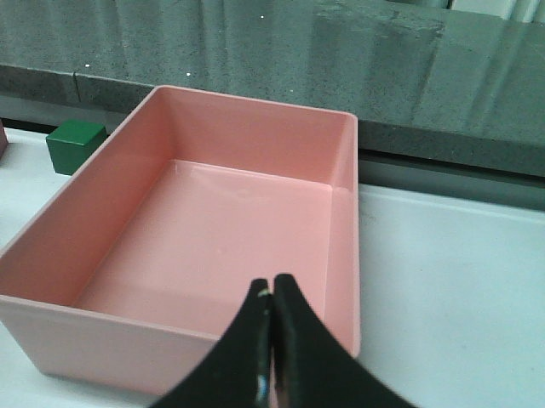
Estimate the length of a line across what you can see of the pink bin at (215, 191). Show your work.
Real size ~ 25.2 cm
Opposite edges: (14, 240), (357, 240)
Size in the image = 357 - 14 = 343 px
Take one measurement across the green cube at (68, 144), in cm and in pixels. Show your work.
Real size ~ 6.5 cm
Opposite edges: (53, 162), (90, 122)
Size in the image = sqrt((90 - 53)**2 + (162 - 122)**2) = 54 px
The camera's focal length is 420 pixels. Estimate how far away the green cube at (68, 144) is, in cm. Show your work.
Depth = focal length * real size / size in the image = 420 * 6.5 / 54 = 50.6 cm
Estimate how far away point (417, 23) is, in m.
0.839
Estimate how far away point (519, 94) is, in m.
0.588
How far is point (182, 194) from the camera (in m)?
0.498
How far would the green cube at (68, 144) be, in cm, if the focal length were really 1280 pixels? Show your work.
Depth = focal length * real size / size in the image = 1280 * 6.5 / 54 = 154.1 cm
